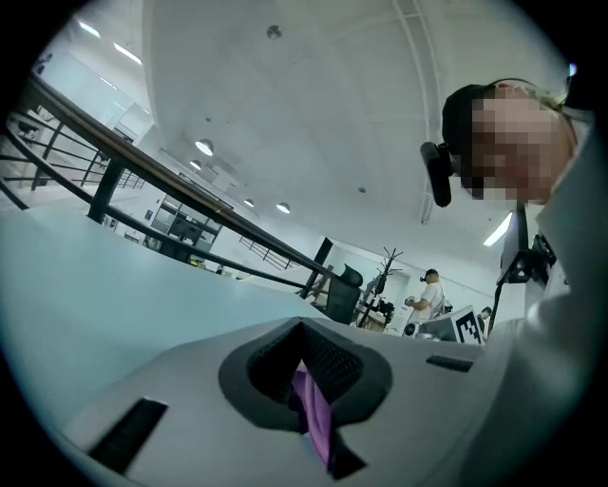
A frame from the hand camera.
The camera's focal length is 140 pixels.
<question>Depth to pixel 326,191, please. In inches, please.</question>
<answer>about 181.3 in</answer>
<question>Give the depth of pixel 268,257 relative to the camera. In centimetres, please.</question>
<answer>about 598.8 cm</answer>
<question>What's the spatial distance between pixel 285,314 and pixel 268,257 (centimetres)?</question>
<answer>about 562.2 cm</answer>
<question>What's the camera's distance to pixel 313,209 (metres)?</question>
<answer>about 5.284 m</answer>
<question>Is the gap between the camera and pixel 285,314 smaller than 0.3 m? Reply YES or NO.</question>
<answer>NO</answer>
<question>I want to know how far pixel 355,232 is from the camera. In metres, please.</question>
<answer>about 4.358 m</answer>
